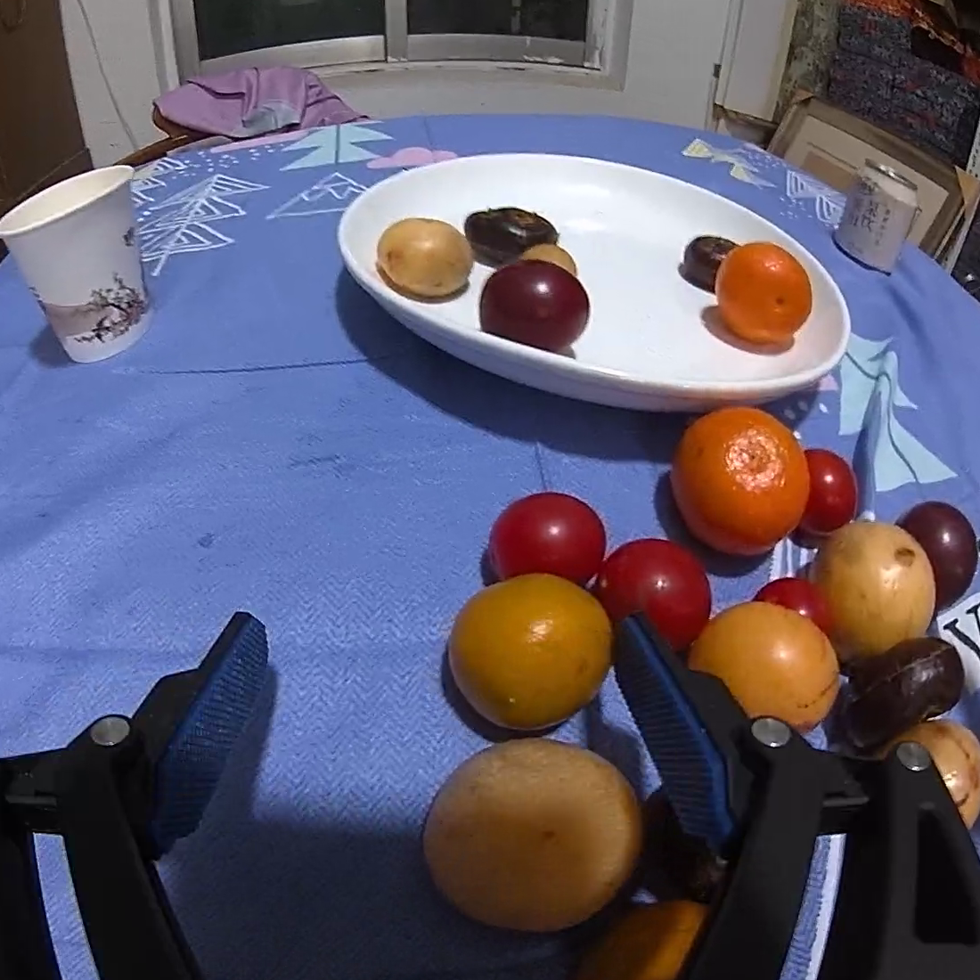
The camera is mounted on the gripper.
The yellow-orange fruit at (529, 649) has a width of 0.037 meters.
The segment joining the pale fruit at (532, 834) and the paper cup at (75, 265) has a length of 0.261 meters.
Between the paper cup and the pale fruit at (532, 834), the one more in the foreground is the pale fruit.
